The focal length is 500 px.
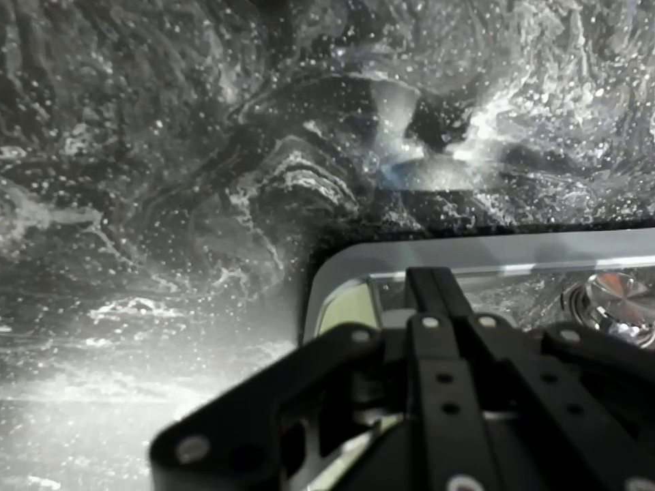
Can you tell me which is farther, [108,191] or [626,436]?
[108,191]

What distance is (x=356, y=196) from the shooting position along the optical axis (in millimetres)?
203

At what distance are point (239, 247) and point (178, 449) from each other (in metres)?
0.134

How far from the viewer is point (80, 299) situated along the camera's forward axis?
0.738 ft

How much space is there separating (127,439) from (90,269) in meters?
0.145

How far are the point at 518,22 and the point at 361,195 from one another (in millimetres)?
82

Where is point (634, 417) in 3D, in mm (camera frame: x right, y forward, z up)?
(66, 106, -37)

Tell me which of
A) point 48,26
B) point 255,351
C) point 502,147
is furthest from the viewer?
point 255,351

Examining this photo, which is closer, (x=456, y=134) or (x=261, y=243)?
(x=456, y=134)

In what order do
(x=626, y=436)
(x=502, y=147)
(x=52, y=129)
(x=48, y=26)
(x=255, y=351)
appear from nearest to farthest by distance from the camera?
(x=626, y=436)
(x=48, y=26)
(x=52, y=129)
(x=502, y=147)
(x=255, y=351)

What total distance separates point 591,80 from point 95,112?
173mm

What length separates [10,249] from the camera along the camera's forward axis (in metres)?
0.202

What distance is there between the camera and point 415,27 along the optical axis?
160 millimetres

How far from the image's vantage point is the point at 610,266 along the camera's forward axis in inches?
8.15

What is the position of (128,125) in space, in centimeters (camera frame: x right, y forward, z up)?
(-6.8, 17.2, 4.1)

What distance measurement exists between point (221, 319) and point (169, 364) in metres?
0.045

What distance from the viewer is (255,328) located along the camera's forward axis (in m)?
0.251

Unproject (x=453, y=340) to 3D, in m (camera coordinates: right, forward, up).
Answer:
(0.030, 0.119, -0.023)

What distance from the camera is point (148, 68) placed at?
0.160 meters

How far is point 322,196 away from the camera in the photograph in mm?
201

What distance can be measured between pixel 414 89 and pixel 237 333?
0.483 feet

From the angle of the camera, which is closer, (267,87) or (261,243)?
(267,87)

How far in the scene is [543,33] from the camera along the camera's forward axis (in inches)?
6.53
